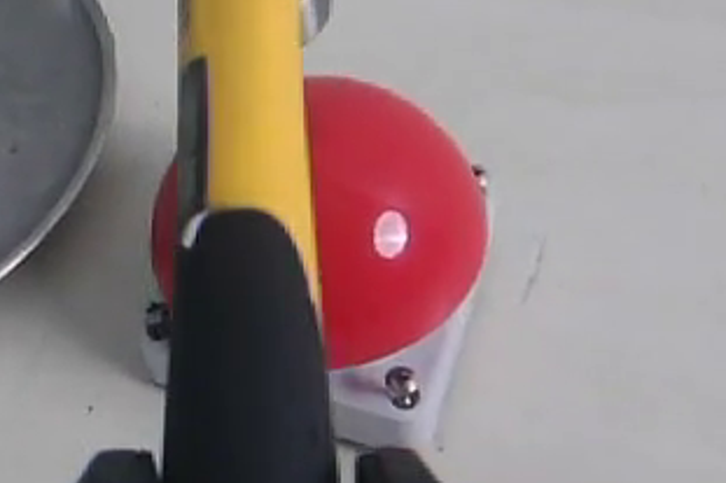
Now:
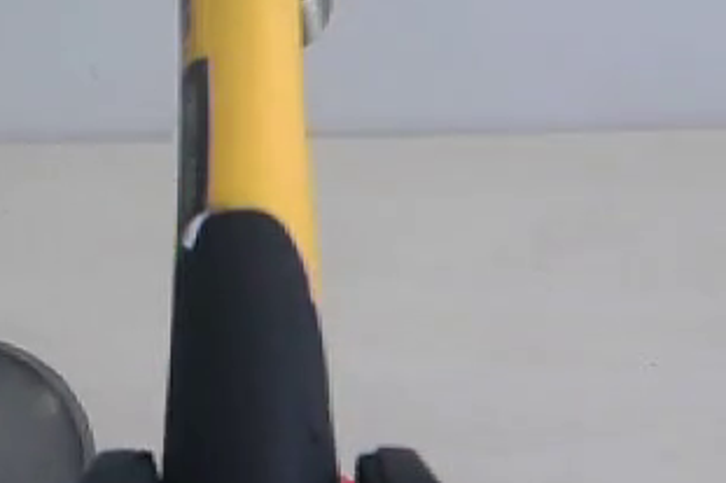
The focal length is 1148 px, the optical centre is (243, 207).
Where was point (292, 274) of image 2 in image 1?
moved
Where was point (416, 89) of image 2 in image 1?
out of view
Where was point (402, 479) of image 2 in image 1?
on the gripper
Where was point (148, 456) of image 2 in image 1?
on the gripper
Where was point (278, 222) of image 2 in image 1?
moved
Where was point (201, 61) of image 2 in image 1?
moved
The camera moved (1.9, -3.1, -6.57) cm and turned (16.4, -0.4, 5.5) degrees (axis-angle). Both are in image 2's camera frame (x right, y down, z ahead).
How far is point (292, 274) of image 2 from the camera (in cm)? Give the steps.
In image 1: it moved, so can't triangulate
Estimated depth: about 11.9 cm
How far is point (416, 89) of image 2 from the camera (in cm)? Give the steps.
In image 1: out of view, so can't triangulate
Estimated depth: about 60.2 cm
